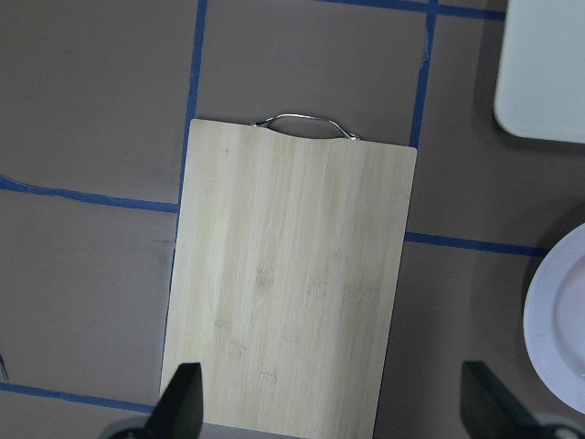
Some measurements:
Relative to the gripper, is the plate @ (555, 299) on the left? No.
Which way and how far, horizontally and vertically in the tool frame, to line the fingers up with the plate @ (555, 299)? Right: 25.5 centimeters, then down: 5.2 centimeters.
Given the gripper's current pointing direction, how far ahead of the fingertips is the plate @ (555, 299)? Approximately 26.9 centimeters.
